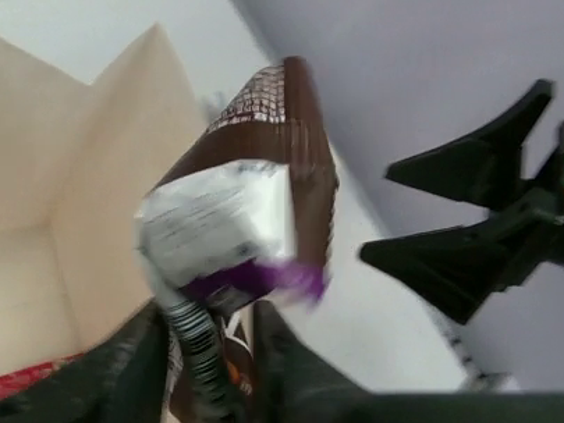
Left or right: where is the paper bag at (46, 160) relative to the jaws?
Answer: left
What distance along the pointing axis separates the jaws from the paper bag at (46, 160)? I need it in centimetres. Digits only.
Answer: 16.9
